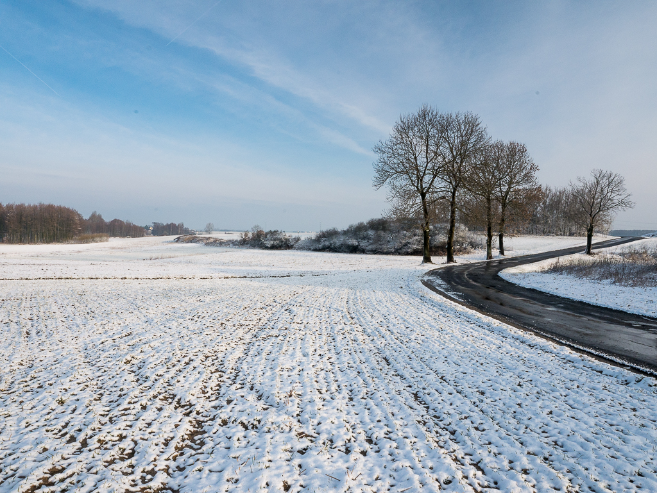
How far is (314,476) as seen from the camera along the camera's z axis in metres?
3.14

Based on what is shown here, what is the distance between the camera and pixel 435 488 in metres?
2.99

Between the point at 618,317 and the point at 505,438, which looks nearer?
the point at 505,438

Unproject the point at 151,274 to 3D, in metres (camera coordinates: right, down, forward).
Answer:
(-12.57, 1.96, 20.67)

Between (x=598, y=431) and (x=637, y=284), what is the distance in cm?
1388

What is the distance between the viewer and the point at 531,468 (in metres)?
3.27

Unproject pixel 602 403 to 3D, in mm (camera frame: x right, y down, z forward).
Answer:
(4185, 2398, 4434)

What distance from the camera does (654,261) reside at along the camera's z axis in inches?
697

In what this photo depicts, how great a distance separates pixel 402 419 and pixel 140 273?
71.9ft

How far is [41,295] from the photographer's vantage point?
40.5ft

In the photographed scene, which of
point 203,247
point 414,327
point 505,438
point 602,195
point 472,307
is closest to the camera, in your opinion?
point 505,438

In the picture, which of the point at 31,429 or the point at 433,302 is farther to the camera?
the point at 433,302

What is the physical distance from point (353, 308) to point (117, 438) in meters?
7.91

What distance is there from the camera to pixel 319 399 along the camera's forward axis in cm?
473

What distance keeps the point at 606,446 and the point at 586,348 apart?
399 cm

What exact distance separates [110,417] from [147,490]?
5.81 ft

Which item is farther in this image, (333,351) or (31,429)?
(333,351)

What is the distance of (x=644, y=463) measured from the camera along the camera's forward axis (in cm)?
324

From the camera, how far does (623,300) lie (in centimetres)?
1088

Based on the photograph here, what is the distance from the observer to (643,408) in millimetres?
4297

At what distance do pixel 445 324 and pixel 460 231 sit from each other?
37211mm

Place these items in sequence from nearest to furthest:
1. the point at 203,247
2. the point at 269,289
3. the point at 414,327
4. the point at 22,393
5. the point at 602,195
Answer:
the point at 22,393, the point at 414,327, the point at 269,289, the point at 602,195, the point at 203,247

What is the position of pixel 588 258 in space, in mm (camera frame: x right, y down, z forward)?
(23922, 1121, 26719)
